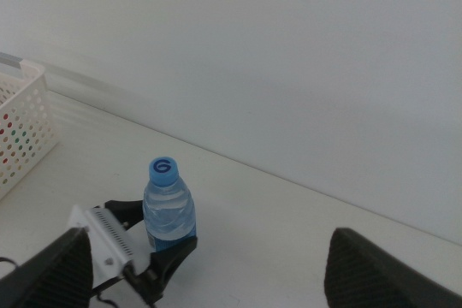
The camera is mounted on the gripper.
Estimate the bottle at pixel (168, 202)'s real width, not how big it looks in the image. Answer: 5.7 centimetres
